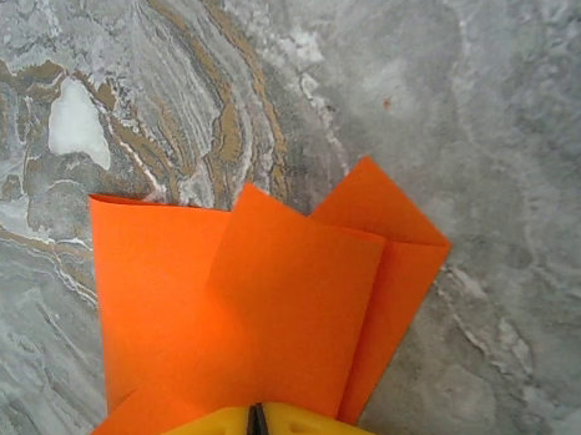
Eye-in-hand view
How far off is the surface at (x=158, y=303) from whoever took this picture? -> ~0.096 meters.
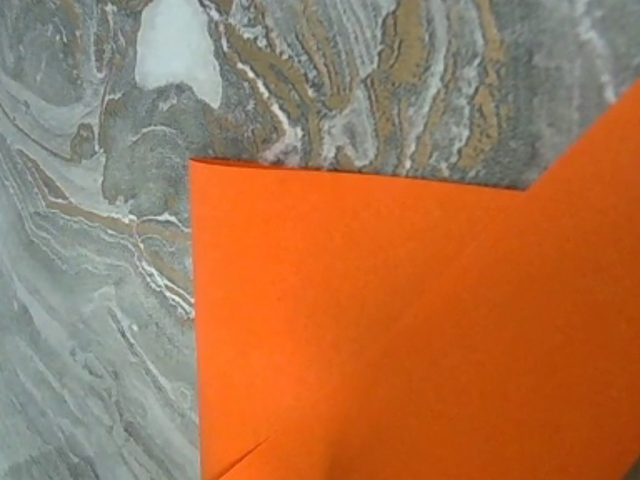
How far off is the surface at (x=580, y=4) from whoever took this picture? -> ~0.060 meters.
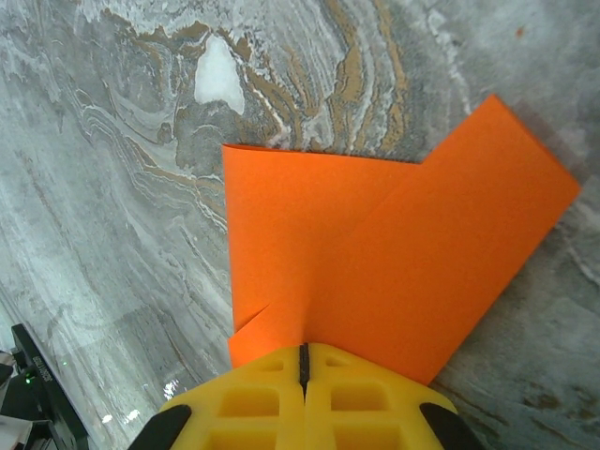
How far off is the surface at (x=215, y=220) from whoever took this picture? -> ~0.111 meters.
